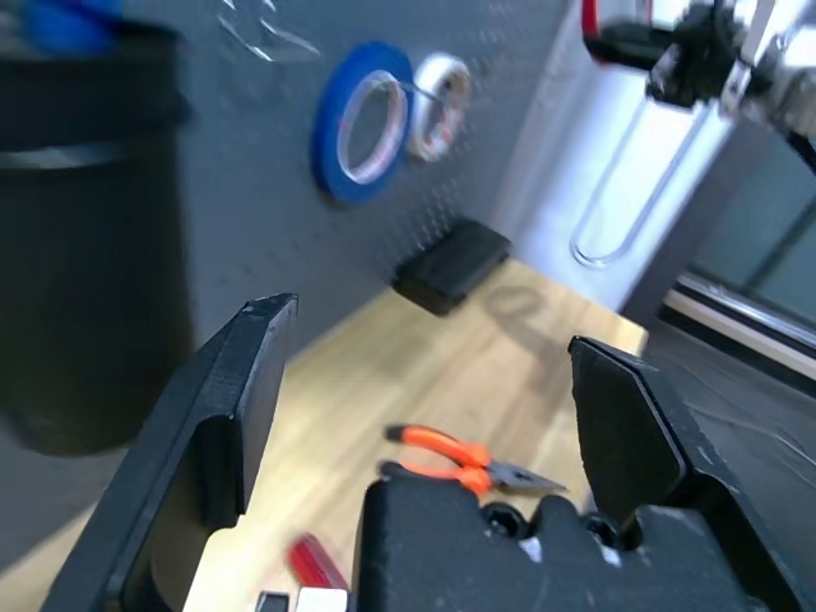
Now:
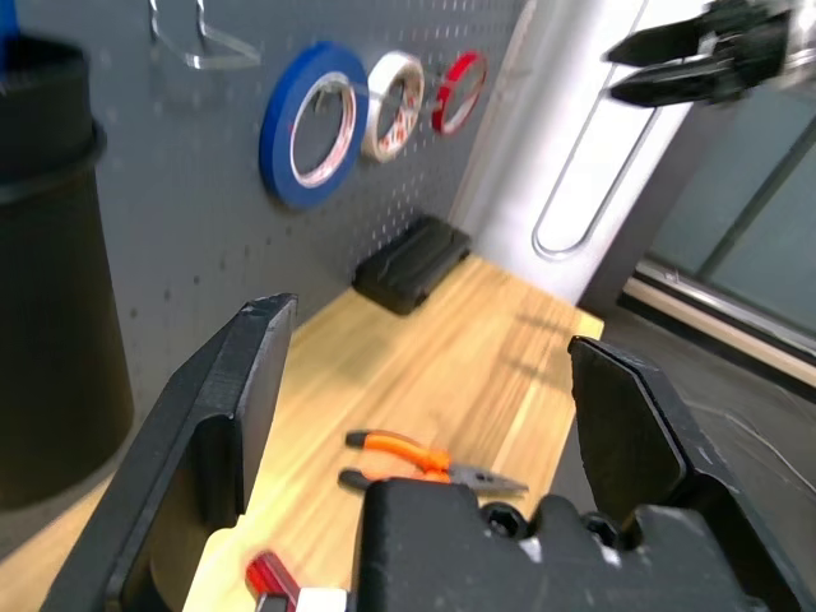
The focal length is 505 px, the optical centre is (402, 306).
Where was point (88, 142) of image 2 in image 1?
[171, 115]
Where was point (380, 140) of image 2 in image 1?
[424, 140]
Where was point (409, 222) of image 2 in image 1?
[449, 223]
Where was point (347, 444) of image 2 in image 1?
[385, 437]
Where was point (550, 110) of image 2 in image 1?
[591, 116]
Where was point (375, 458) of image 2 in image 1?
[413, 451]
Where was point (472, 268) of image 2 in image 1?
[510, 272]
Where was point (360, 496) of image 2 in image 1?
hidden
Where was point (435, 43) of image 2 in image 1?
[479, 46]
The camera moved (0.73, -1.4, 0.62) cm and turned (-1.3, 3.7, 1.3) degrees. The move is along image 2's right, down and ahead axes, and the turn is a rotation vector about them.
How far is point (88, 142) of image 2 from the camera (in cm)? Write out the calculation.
Same point in image 1: (171, 115)
Lens distortion: small
Without the rotation = (171, 115) rotated by (1.3, -3.7, -1.3) degrees = (123, 101)
Shift in y = 101 - 142 = -41 px
Pixels from centre = 101 - 306 = -205 px
Depth = (focal length × move down - pixels from centre × move ahead) / shift = (505 × (-1.4) - (-205) × 0.62) / (-41) = (-707 - (-127.1)) / (-41) = -579.9 / (-41) = 14.1 cm
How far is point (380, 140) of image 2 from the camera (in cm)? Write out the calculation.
Same point in image 1: (424, 140)
Lens distortion: small
Without the rotation = (424, 140) rotated by (1.3, -3.7, -1.3) degrees = (387, 127)
Shift in y = 127 - 140 = -13 px
Pixels from centre = 127 - 306 = -179 px
Depth = (focal length × move down - pixels from centre × move ahead) / shift = (505 × (-1.4) - (-179) × 0.62) / (-13) = (-707 - (-110.98)) / (-13) = -596.02 / (-13) = 45.8 cm
